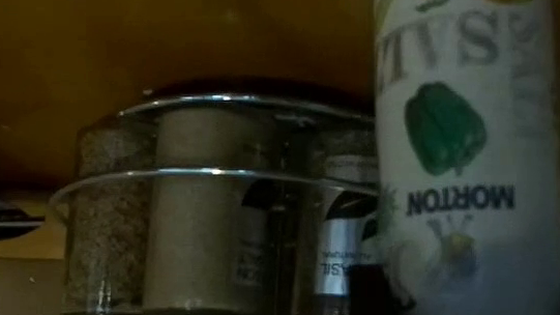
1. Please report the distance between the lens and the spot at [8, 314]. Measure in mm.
436
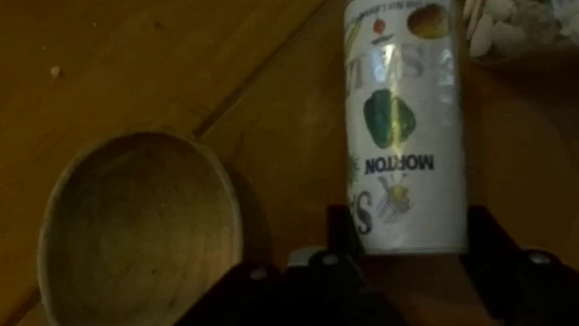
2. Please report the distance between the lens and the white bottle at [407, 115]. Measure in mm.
147
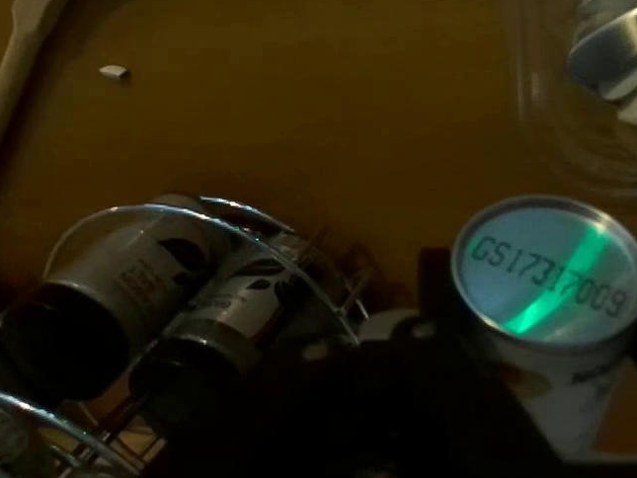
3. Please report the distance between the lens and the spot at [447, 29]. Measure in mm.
259
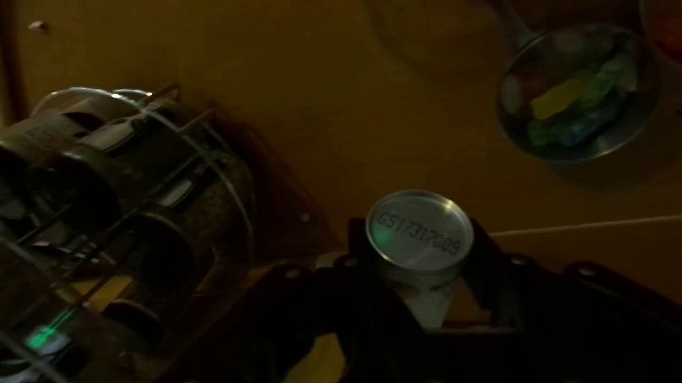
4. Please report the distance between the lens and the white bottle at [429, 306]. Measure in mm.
149
